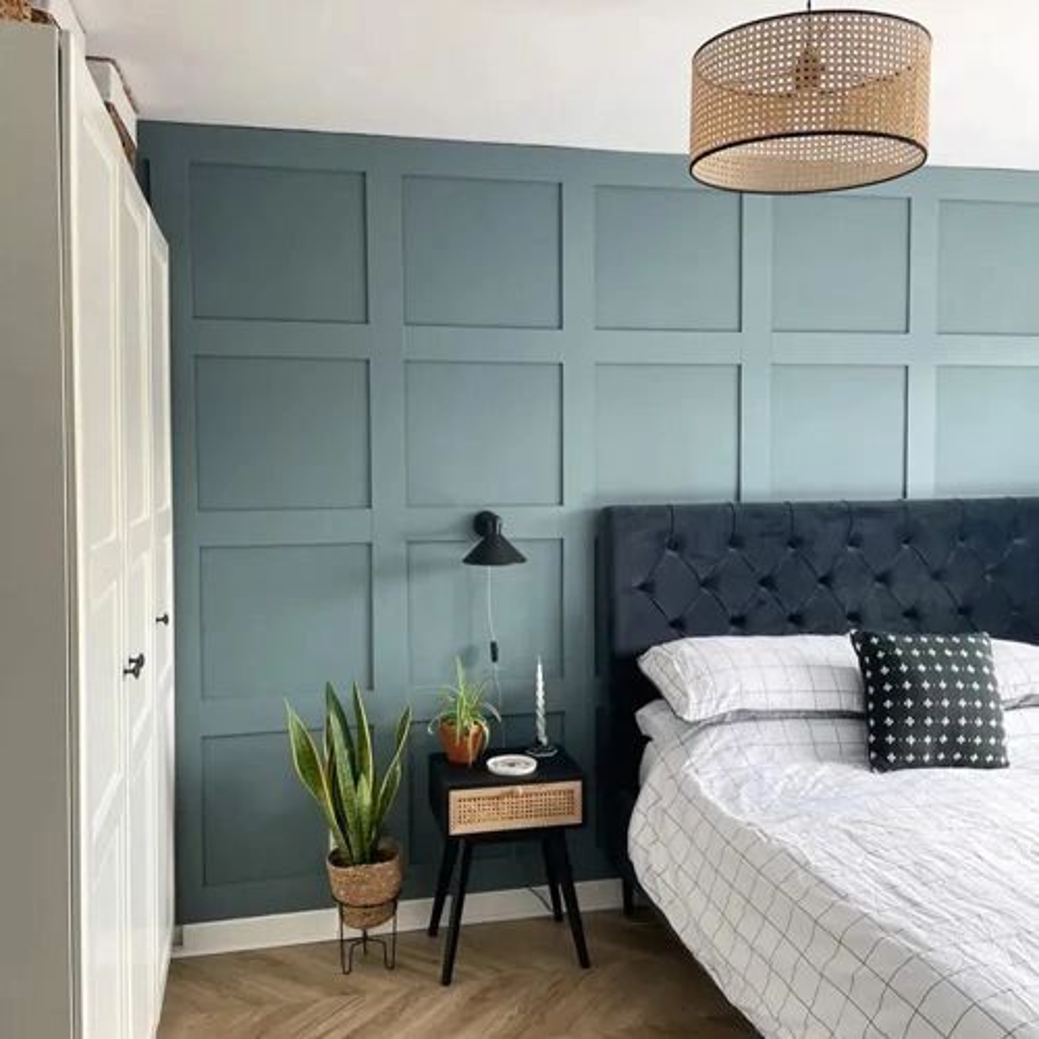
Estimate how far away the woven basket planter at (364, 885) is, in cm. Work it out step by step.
Edge pixels: (383, 841), (383, 924)
Real span ≈ 22.2 cm
Span in the image = 924 - 841 = 83 px
Focal length ≈ 1060 px
Depth = focal length × real span / span in the image = 1060 × 22.2 / 83 = 283.5 cm
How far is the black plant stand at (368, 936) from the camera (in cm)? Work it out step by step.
Edge pixels: (347, 905), (347, 975)
Real span ≈ 19.5 cm
Span in the image = 975 - 905 = 70 px
Depth = focal length × real span / span in the image = 1060 × 19.5 / 70 = 295.3 cm
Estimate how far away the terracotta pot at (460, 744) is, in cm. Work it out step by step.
Edge pixels: (438, 737), (487, 737)
Real span ≈ 13.7 cm
Span in the image = 487 - 438 = 49 px
Depth = focal length × real span / span in the image = 1060 × 13.7 / 49 = 296.4 cm
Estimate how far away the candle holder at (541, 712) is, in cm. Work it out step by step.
Edge pixels: (541, 659), (532, 756)
Real span ≈ 28.6 cm
Span in the image = √((541 - 532)² + (756 - 659)²) = 97 px
Depth = focal length × real span / span in the image = 1060 × 28.6 / 97 = 312.5 cm
